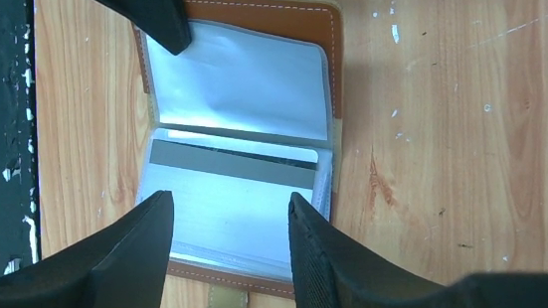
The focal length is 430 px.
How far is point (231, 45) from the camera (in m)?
0.185
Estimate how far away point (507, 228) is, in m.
0.193
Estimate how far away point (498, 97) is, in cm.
19.3
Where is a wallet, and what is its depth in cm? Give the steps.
Pixel: (243, 150)
Edges: (148, 142), (339, 147)
Size in pixels = sqrt((339 - 148)^2 + (147 - 142)^2) = 191 px
Real size ≈ 9.7 cm
Distance from the camera = focal length * real size / size in pixels = 430 * 9.7 / 191 = 21.8 cm
